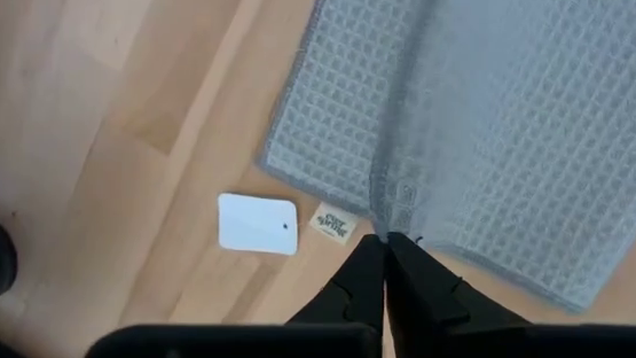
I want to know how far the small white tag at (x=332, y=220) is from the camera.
around 0.213 m
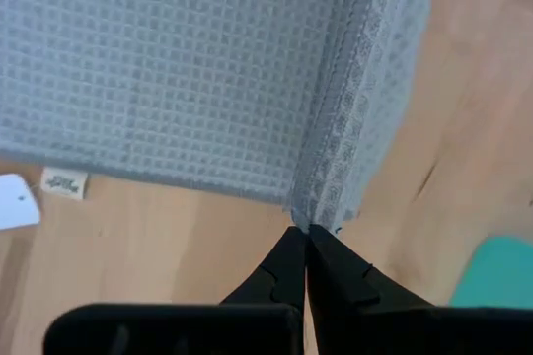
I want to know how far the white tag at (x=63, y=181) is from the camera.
around 0.193 m
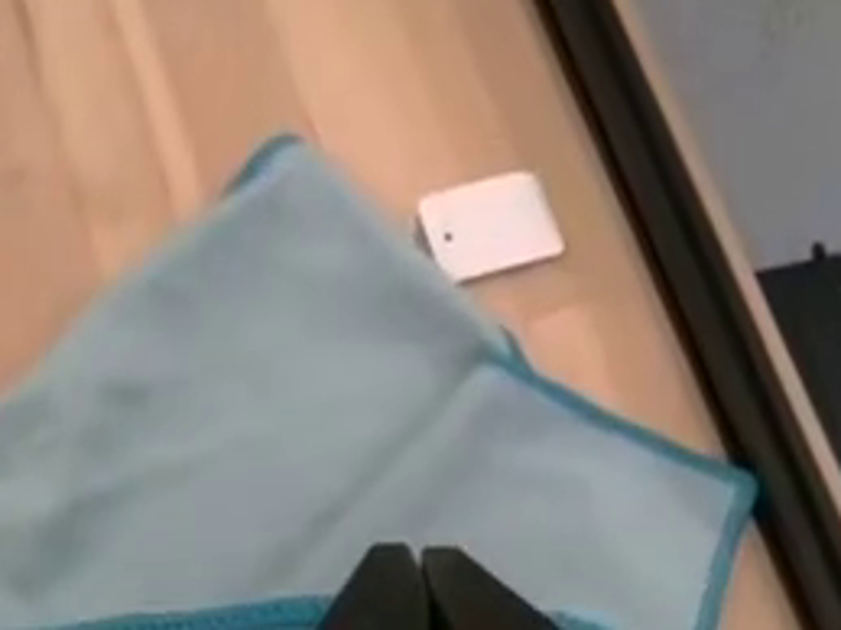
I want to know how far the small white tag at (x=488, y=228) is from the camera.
around 0.400 m
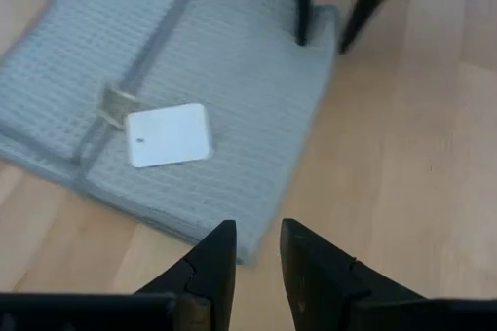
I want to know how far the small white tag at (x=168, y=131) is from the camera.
around 0.208 m
